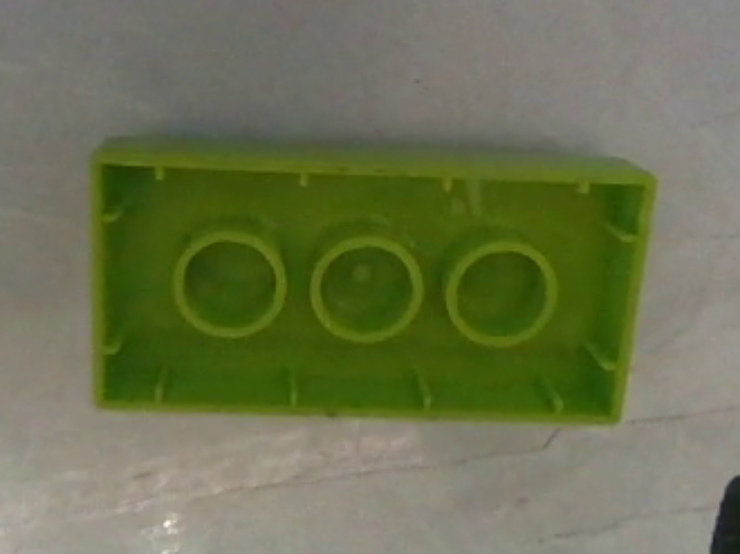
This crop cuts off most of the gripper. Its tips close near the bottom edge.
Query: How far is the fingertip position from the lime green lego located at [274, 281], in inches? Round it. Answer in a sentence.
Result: The gap from the gripper tips to the lime green lego located at [274, 281] is around 1 in.
